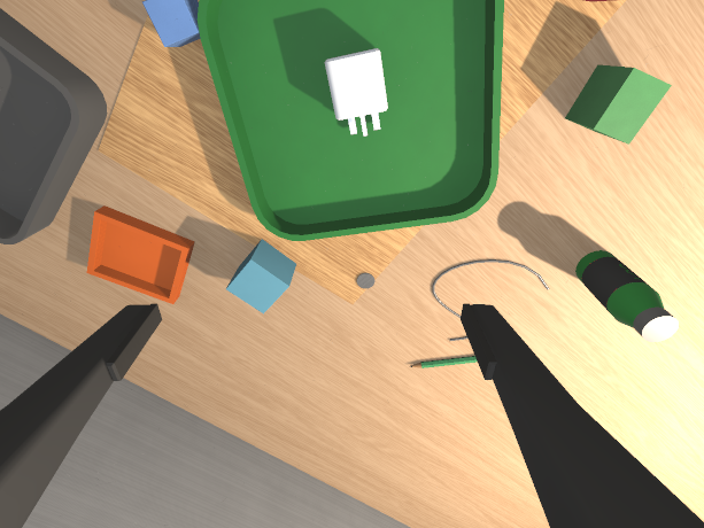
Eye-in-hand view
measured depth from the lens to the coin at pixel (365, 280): 17.7 in
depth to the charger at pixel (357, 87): 12.4 in
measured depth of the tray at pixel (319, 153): 14.9 in
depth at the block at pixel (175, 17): 11.8 in
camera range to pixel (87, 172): 15.7 in
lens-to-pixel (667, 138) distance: 14.3 in
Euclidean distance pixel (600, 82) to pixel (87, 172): 19.5 in
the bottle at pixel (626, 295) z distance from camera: 14.2 in
